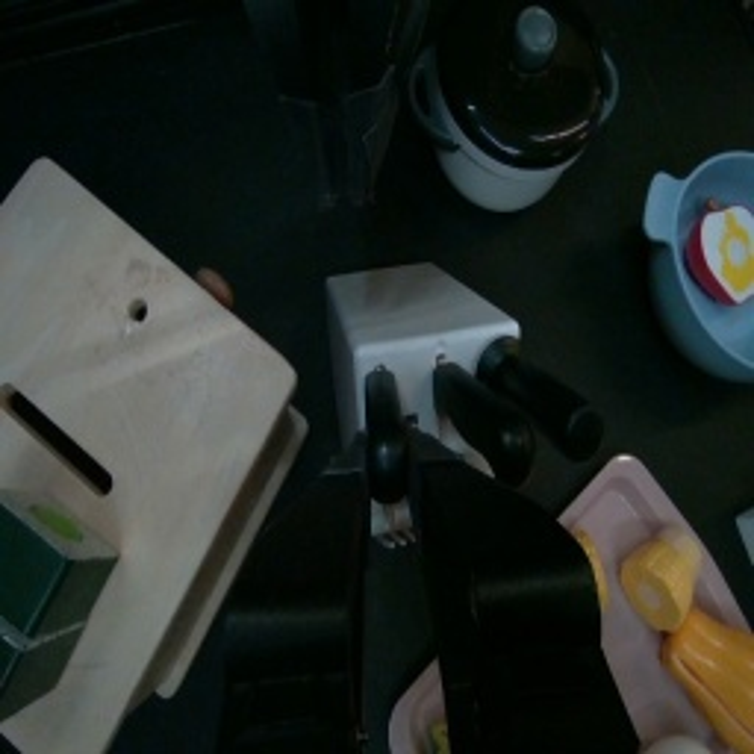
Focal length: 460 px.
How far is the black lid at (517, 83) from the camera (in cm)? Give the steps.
Real size ~ 10.9 cm
Edges: (443, 83), (605, 83)
Apparent size = 605 - 443 = 162 px
Distance from the camera = focal length * real size / apparent size = 460 * 10.9 / 162 = 31.0 cm
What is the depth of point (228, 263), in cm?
32.2
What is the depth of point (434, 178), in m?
0.348
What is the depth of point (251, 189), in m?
0.332
